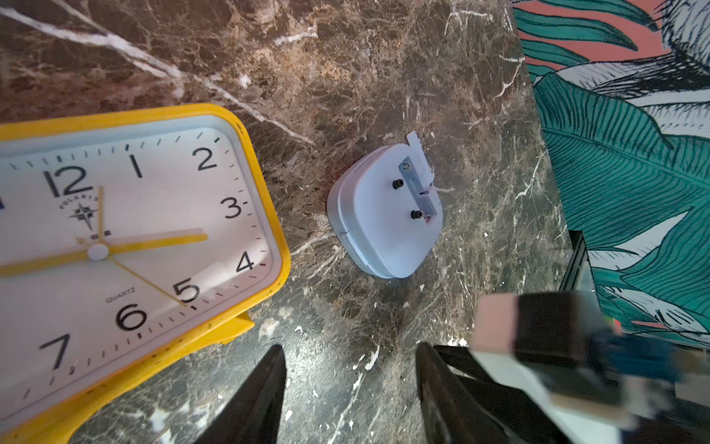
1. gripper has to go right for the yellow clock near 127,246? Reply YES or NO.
NO
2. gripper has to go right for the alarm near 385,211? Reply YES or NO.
YES
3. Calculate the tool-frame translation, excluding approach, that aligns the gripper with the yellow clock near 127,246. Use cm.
9.8 left / 2.7 up
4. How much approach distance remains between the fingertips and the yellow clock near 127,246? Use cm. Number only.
3.1
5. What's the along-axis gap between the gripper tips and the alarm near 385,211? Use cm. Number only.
10.8
